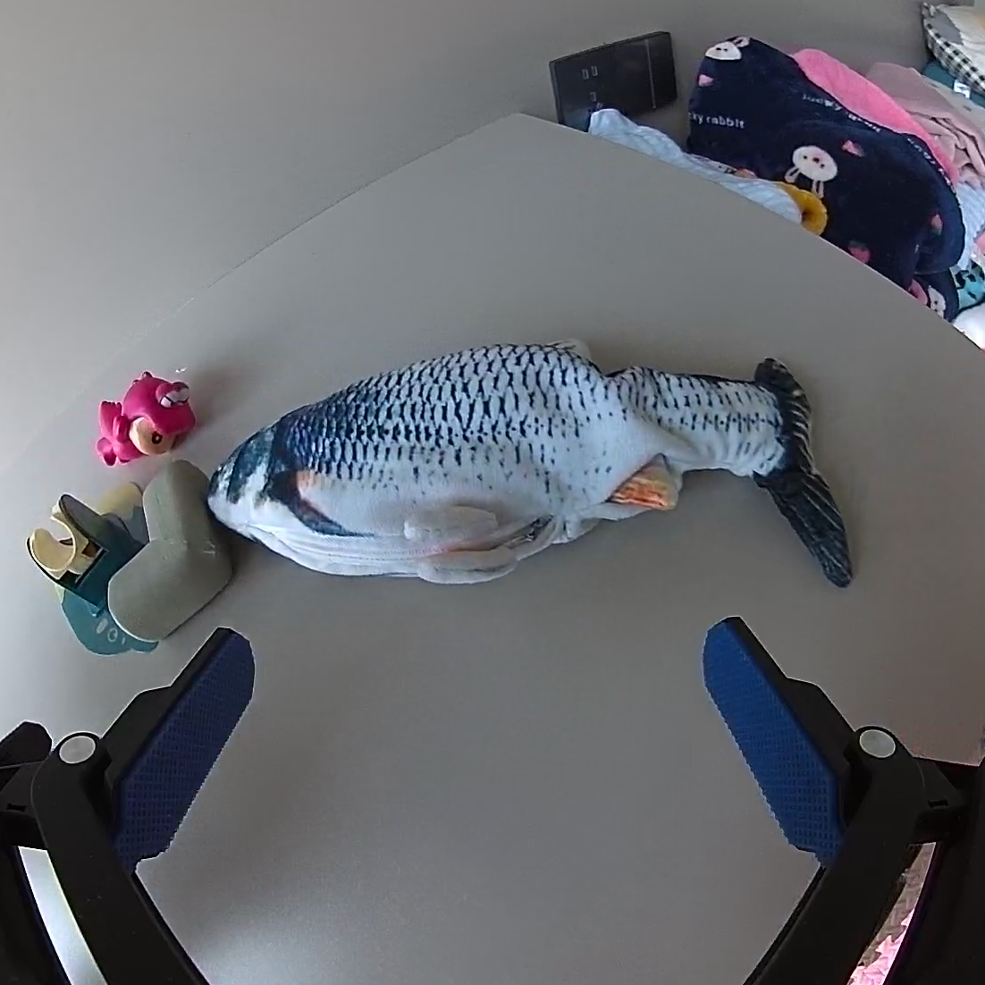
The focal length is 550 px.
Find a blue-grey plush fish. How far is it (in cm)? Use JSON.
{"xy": [450, 468], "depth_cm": 17.1}
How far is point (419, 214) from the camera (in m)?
0.34
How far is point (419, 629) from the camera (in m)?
0.20
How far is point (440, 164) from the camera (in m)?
0.37
